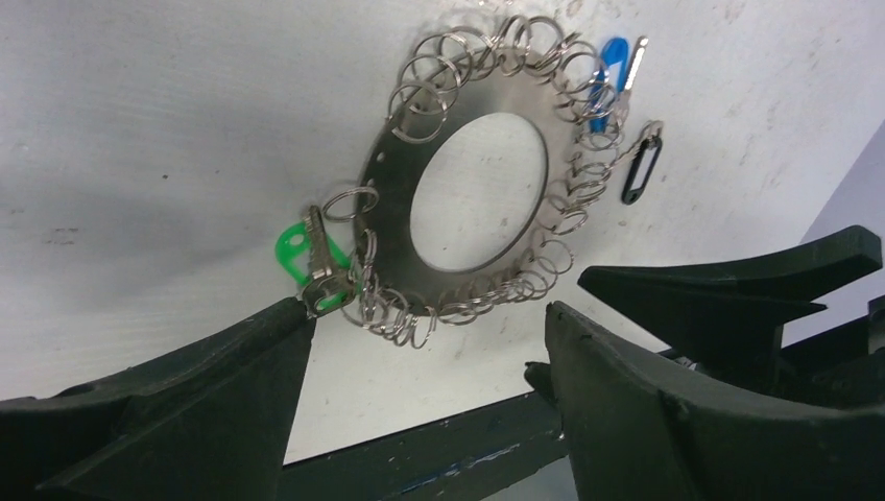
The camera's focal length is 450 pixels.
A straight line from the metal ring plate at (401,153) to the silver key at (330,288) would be 6.6 centimetres long.
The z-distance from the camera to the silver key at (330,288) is 19.8 centimetres.
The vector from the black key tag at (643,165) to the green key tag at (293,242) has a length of 23.0 centimetres.
